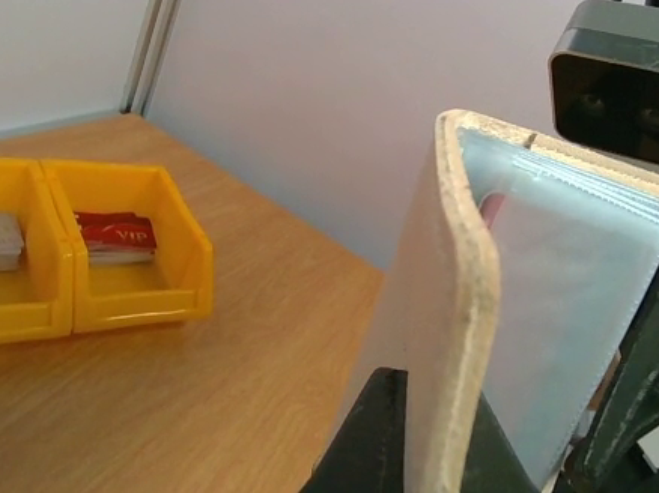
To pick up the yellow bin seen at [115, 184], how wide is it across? about 11.9 cm
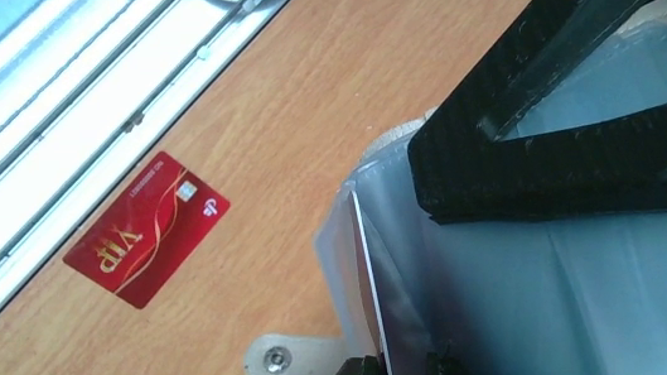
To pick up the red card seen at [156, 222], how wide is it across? about 5.2 cm
